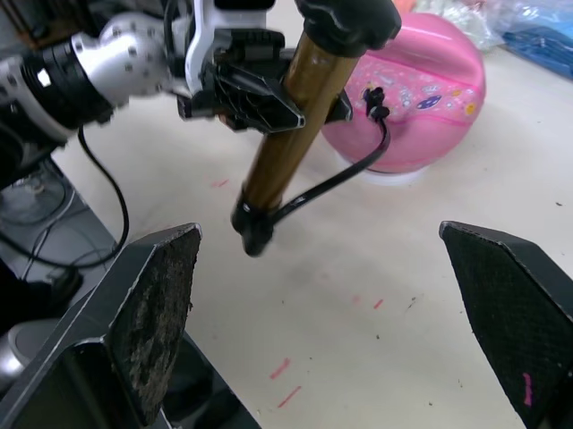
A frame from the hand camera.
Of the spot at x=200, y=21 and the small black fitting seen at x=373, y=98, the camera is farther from the small black fitting seen at x=373, y=98.
